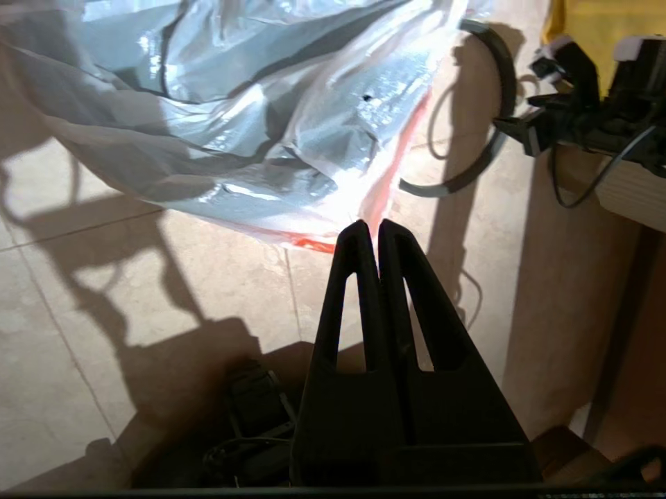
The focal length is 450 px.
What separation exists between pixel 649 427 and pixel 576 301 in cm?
40.5

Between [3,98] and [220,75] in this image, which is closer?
[220,75]

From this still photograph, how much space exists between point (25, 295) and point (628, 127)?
2.278 ft

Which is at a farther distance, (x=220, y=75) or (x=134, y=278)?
(x=134, y=278)

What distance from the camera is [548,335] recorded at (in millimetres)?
1062

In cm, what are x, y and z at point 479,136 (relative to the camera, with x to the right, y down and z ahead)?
(23.6, -18.4, 73.2)

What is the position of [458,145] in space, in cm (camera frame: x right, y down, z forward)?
(19.8, -16.7, 72.2)

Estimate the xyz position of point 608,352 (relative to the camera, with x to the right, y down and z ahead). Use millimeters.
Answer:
(728, 273, 1188)

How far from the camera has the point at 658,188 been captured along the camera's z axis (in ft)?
2.181

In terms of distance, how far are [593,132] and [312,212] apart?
0.359 m

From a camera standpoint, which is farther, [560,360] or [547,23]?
[560,360]

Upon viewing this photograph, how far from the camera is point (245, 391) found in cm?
62.9

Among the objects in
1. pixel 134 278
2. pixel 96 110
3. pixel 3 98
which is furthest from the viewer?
pixel 134 278

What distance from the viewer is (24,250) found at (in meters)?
0.516

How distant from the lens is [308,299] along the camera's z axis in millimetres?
717

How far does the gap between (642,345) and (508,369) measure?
35.5cm

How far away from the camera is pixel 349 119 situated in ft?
0.995

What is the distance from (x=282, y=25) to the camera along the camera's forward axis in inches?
13.30

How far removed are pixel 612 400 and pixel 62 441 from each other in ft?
4.220

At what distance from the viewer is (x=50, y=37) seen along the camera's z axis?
23.2cm

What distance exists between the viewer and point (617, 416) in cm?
120.8

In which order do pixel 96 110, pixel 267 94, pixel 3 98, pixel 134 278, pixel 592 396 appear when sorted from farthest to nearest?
pixel 592 396, pixel 134 278, pixel 3 98, pixel 267 94, pixel 96 110

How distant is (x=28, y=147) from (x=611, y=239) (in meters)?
1.098
